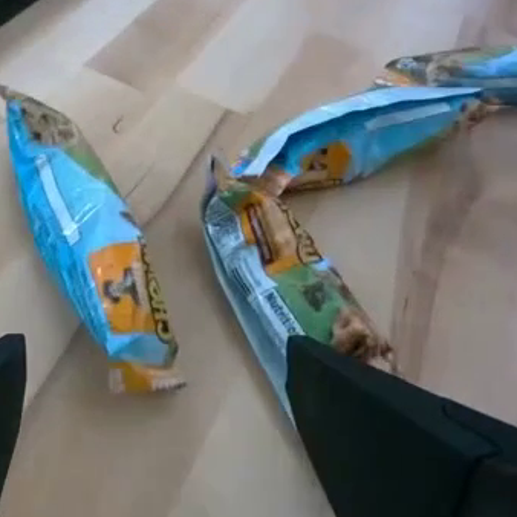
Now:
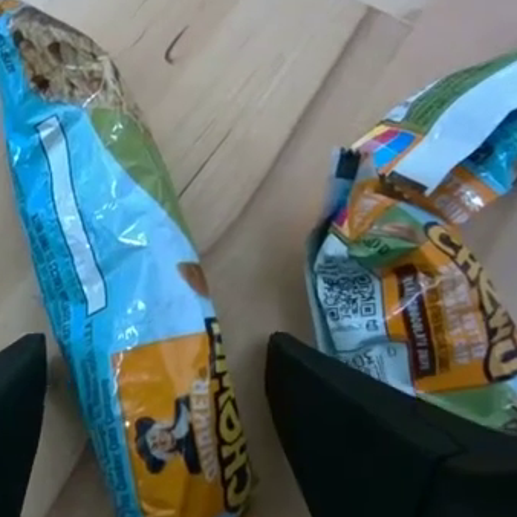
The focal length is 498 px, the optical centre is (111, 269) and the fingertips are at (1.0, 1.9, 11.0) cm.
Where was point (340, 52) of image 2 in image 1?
[212, 131]
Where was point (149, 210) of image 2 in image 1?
[101, 189]
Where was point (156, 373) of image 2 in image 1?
[111, 259]
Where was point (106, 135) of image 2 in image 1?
[75, 157]
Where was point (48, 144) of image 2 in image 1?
[40, 167]
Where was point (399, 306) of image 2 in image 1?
[249, 225]
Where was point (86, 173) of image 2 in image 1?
[64, 177]
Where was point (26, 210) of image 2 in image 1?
[27, 202]
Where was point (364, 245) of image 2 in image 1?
[227, 191]
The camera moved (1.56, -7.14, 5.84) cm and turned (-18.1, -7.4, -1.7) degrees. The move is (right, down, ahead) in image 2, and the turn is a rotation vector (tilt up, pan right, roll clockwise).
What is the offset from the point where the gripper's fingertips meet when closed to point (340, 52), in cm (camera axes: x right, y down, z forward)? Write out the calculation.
In image 1: (212, 131)
Lens distortion: small
Without the rotation = (212, 131) rotated by (18.1, 7.4, 1.7) degrees = (312, -67)
Parallax in y = -67 - 52 = -119 px
Pixels from centre = -67 - 269 = -336 px
Depth = (focal length * move down - pixels from centre * move ahead) / parallax = (498 * (-7.14) - (-336) * 5.84) / (-119) = (-3555.72 - (-1962.24)) / (-119) = -1593.48 / (-119) = 13.4 cm
Right of the camera = (x - centre x) * depth / focal length = (340 - 111) * 13.4 / 498 = 6.2 cm
Down from the camera = (y - centre y) * depth / focal length = (52 - 269) * 13.4 / 498 = -5.8 cm
Offset = (right, down, depth) - fingertips = (6.2, -5.8, 13.4) - (1.0, 1.9, 11.0) = (5.2, -7.7, 2.4) cm
Between the fingers? no
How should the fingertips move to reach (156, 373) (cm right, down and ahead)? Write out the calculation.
In image 1: (111, 259)
Lens distortion: small
Without the rotation = (111, 259) rotated by (18.1, 7.4, 1.7) degrees = (181, 95)
Parallax in y = 95 - 373 = -278 px
Pixels from centre = 95 - 269 = -174 px
Depth = (focal length * move down - pixels from centre * move ahead) / parallax = (498 * (-7.14) - (-174) * 5.84) / (-278) = (-3555.72 - (-1016.16)) / (-278) = -2539.56 / (-278) = 9.1 cm
Right of the camera = (x - centre x) * depth / focal length = (156 - 111) * 9.1 / 498 = 0.8 cm
Down from the camera = (y - centre y) * depth / focal length = (373 - 269) * 9.1 / 498 = 1.9 cm
Offset = (right, down, depth) - fingertips = (0.8, 1.9, 9.1) - (1.0, 1.9, 11.0) = (-0.2, 0.0, -1.9) cm
Between the fingers? yes
